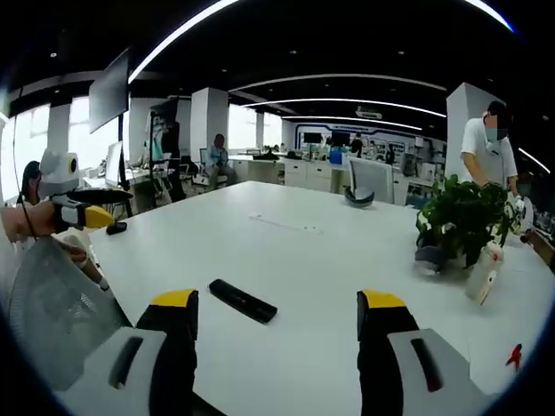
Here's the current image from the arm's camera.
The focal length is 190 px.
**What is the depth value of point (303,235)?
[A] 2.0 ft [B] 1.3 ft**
A

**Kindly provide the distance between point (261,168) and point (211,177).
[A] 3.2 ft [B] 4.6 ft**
A

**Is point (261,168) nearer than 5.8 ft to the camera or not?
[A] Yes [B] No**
B

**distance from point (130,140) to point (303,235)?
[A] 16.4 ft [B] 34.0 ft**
A

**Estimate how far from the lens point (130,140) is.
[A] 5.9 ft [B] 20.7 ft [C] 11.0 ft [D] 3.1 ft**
C

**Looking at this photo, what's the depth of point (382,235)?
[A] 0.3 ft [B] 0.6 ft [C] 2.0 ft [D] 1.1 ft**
C

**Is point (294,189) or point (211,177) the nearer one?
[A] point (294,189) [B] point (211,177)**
A

